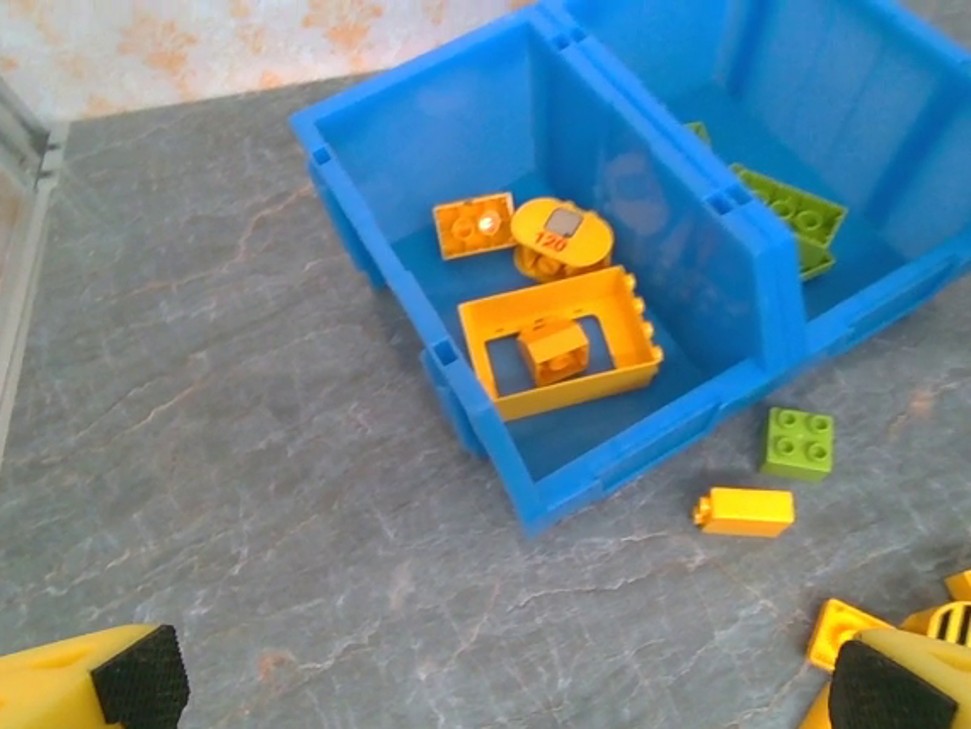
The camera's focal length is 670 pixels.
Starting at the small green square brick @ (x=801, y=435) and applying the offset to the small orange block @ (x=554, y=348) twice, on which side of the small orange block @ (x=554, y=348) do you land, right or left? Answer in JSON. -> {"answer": "left"}
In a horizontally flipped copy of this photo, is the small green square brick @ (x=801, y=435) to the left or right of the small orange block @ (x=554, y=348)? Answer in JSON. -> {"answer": "left"}
